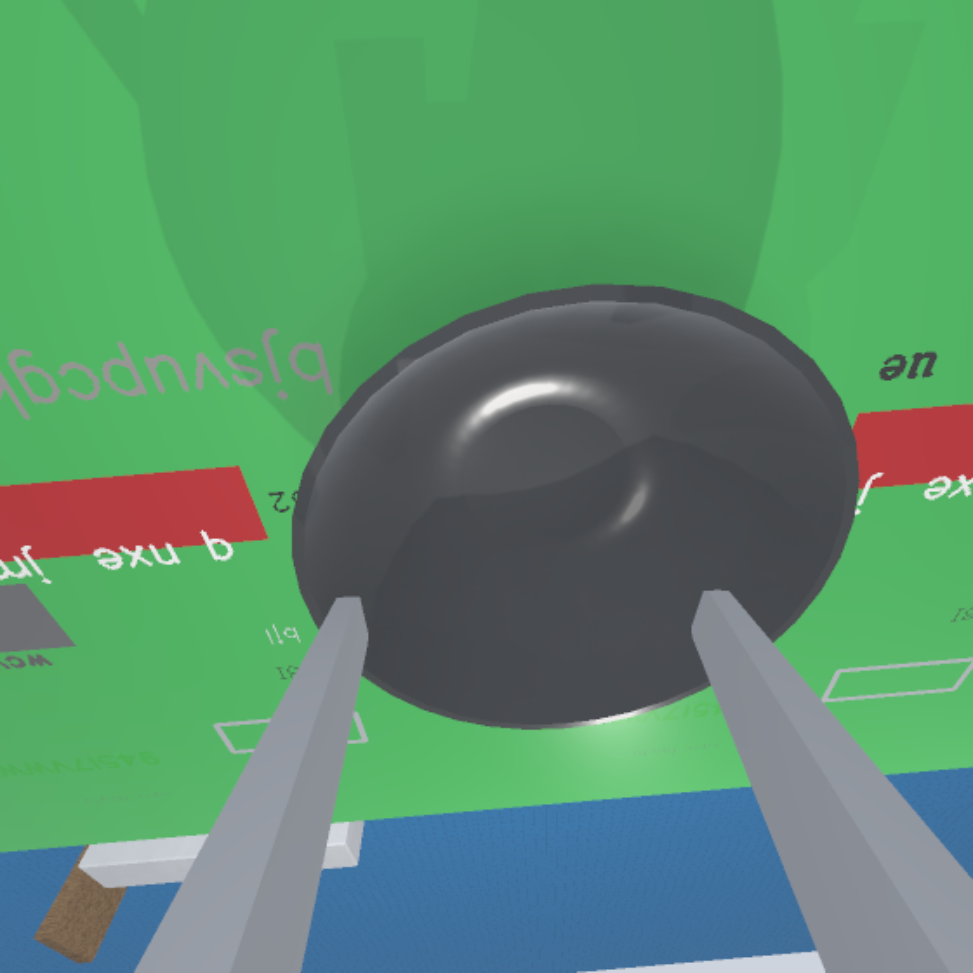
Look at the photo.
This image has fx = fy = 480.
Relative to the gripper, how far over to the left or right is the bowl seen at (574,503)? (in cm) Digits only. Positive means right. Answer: +2.2
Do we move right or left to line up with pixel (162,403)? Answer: left
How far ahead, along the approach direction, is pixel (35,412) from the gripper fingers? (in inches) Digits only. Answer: 2.4
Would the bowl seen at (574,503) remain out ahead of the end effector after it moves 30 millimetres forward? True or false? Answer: True.
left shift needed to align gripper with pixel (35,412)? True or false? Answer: True.
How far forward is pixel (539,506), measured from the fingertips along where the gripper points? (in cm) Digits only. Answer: 6.2
